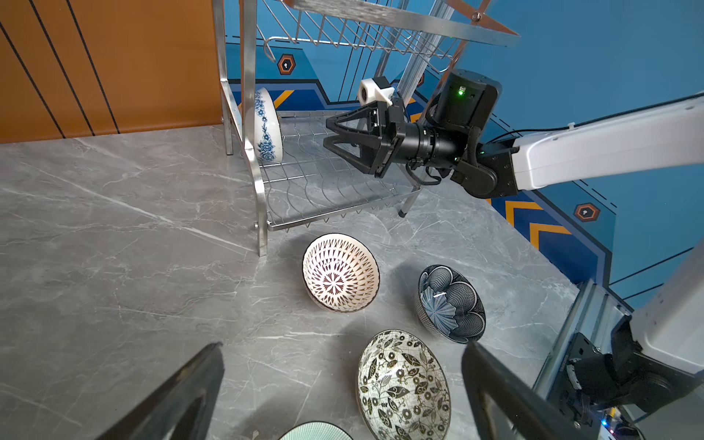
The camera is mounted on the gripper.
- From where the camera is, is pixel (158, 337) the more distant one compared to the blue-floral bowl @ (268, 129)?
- no
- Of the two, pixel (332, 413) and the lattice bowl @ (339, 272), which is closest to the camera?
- pixel (332, 413)
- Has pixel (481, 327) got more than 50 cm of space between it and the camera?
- no
